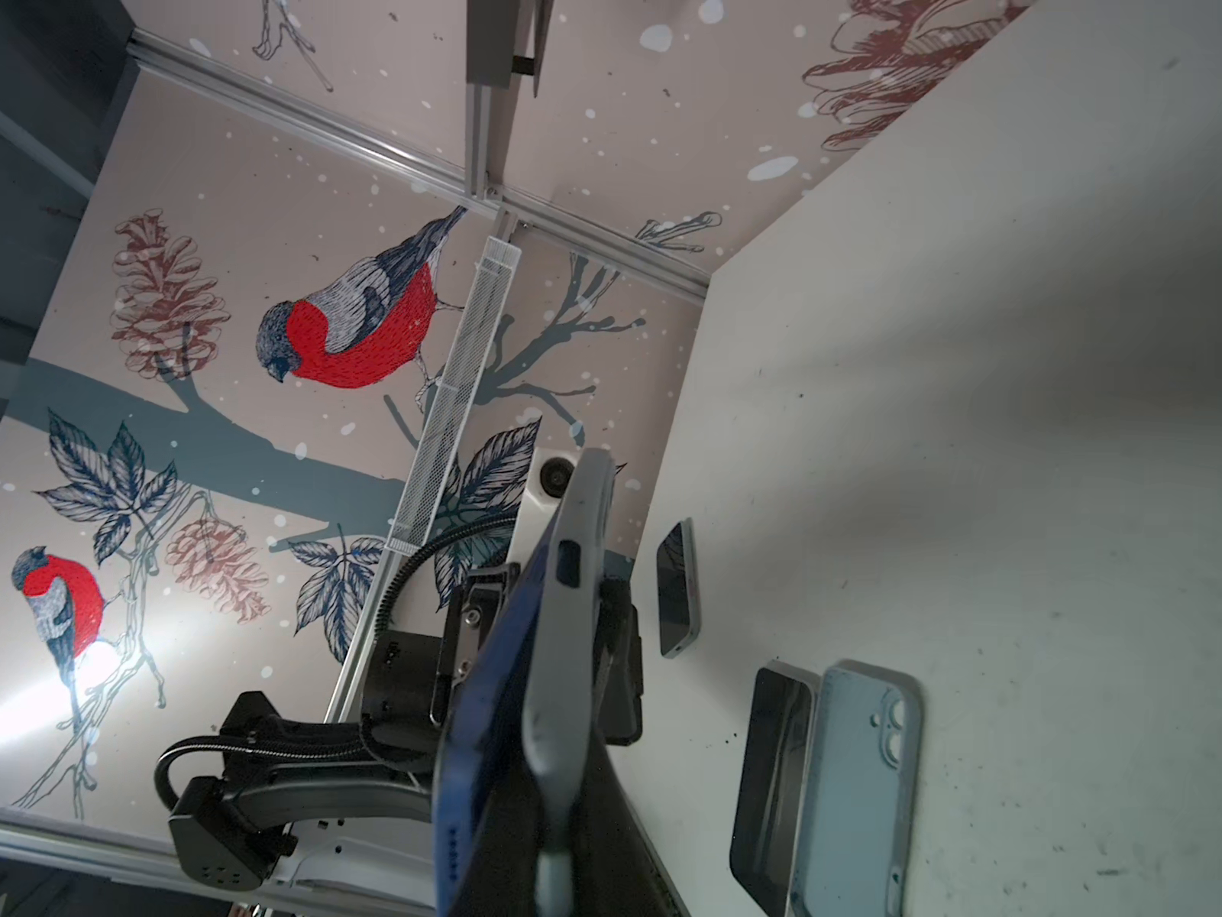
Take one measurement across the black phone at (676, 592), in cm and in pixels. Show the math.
Actual size ≈ 14.9 cm
Opposite edges: (672, 528), (681, 650)
Size in pixels = √((681 - 672)² + (650 - 528)²) = 122 px
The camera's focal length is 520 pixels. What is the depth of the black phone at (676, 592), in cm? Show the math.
Distance from the camera = focal length · actual size / size in pixels = 520 · 14.9 / 122 = 63.5 cm
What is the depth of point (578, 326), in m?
0.882
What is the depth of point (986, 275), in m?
0.345
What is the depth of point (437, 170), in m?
0.825
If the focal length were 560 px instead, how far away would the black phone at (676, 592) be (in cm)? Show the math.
Distance from the camera = focal length · actual size / size in pixels = 560 · 14.9 / 122 = 68.4 cm
